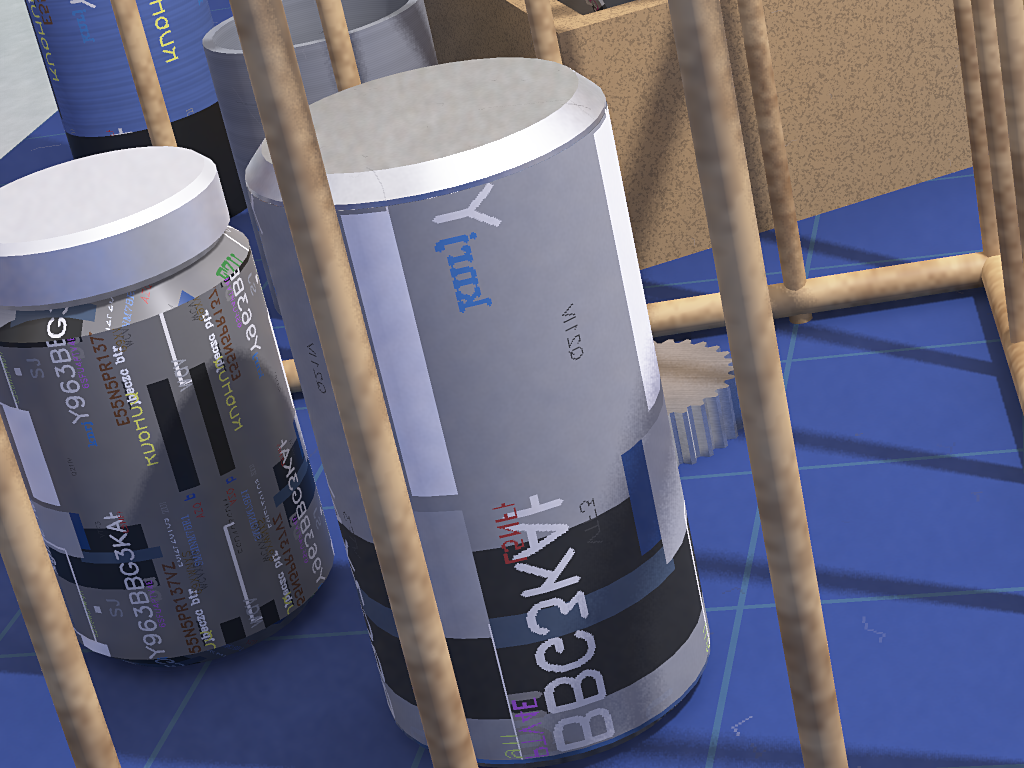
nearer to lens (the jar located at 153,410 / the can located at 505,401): The can
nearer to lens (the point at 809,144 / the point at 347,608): The point at 347,608
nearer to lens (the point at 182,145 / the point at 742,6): The point at 742,6
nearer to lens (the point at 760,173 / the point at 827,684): The point at 827,684
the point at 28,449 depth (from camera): 439 millimetres
